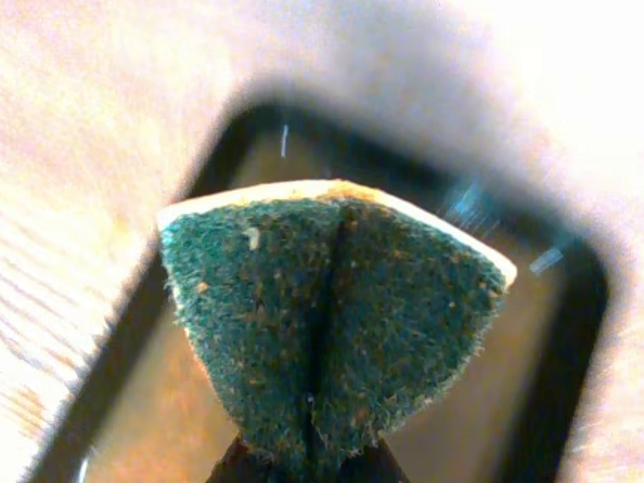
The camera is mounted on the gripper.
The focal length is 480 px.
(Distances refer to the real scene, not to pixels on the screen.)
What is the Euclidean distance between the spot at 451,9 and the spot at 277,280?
26.9 cm
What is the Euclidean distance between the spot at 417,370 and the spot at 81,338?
19.7 cm
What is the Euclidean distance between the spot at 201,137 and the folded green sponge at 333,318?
19.9 cm
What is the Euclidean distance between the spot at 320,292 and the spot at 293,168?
18.1 cm
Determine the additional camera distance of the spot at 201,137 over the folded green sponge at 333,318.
17.7 cm
